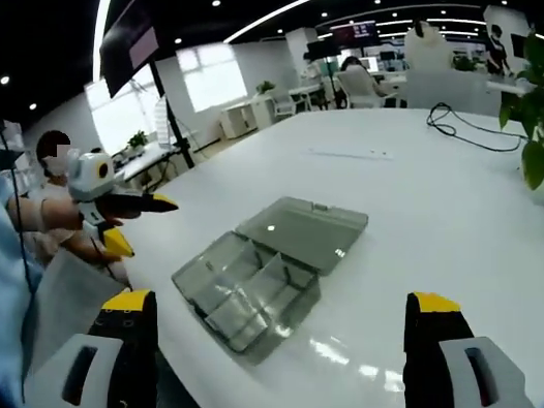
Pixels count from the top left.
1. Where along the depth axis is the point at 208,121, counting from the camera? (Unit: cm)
468.3 centimetres
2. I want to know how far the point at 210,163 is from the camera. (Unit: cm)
85.3 centimetres
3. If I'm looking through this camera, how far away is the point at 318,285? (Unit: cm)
21.6 centimetres
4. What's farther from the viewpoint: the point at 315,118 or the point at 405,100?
The point at 405,100
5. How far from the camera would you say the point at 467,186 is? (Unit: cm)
28.3 centimetres
